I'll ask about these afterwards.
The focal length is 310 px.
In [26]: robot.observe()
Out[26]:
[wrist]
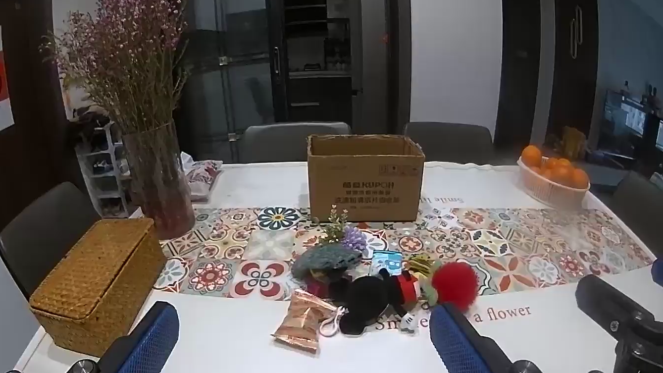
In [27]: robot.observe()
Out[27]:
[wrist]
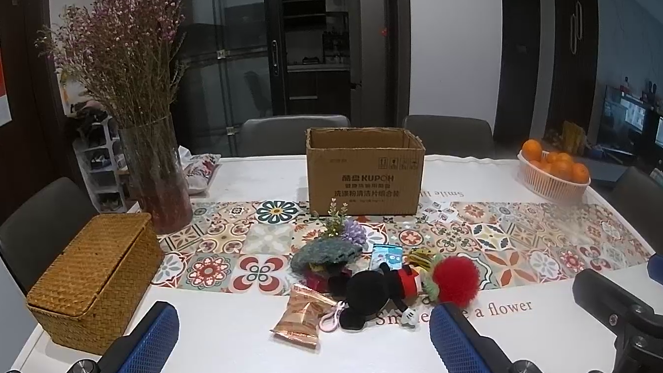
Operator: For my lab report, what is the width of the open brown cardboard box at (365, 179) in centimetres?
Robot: 23.2 centimeters
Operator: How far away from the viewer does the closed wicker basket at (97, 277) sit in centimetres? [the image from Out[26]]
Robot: 38.2 centimeters
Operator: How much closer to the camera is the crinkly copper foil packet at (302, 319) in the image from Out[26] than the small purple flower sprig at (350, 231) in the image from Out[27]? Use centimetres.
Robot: 12.2 centimeters
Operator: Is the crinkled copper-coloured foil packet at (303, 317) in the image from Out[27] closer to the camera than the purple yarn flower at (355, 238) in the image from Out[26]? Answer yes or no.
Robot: yes
